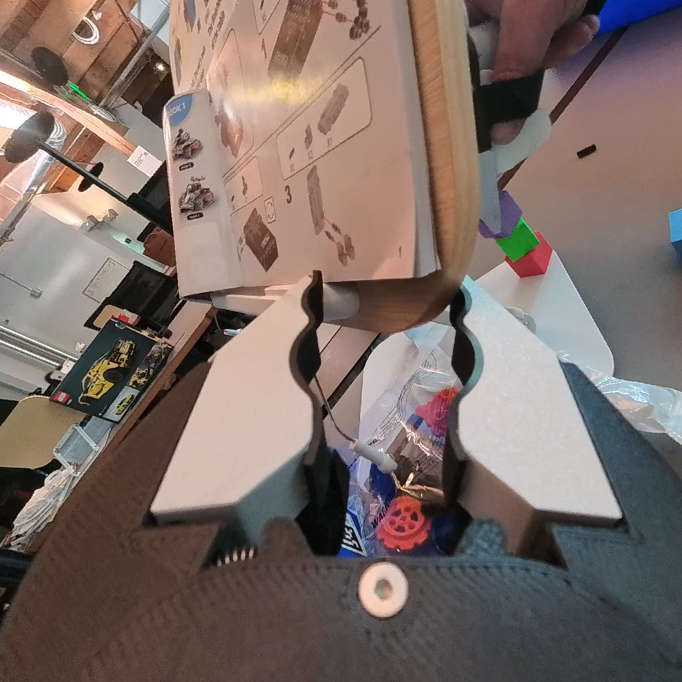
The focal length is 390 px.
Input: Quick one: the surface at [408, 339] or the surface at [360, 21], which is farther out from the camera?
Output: The surface at [408, 339]
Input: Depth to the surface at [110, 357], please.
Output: 171.6 cm
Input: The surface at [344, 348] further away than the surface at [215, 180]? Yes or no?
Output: Yes
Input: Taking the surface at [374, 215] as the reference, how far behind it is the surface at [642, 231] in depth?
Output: 13.3 cm
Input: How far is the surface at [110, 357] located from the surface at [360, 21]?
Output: 185.5 cm
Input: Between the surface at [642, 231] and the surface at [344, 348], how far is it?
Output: 33.8 cm
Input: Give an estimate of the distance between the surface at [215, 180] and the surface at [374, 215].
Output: 19.0 cm
